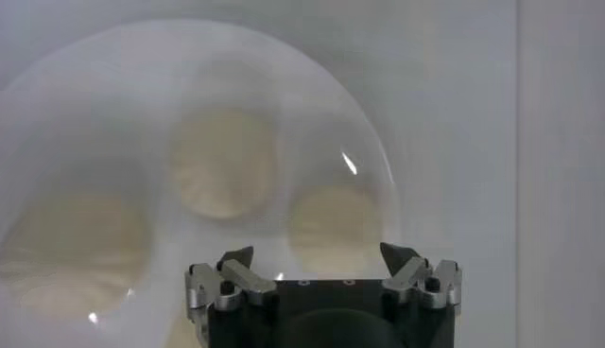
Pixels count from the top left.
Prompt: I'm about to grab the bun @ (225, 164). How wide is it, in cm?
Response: ~8.0 cm

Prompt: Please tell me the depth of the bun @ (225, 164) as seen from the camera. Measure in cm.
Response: ~24.6 cm

